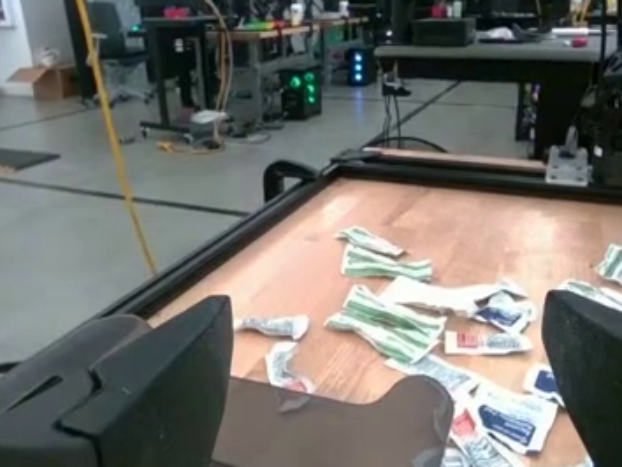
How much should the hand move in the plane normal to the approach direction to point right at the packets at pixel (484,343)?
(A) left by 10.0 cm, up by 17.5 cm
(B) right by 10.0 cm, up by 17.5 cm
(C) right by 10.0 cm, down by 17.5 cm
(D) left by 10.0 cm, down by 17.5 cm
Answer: (C) right by 10.0 cm, down by 17.5 cm
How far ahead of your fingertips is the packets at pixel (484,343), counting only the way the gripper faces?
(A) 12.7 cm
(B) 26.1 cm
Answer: (B) 26.1 cm
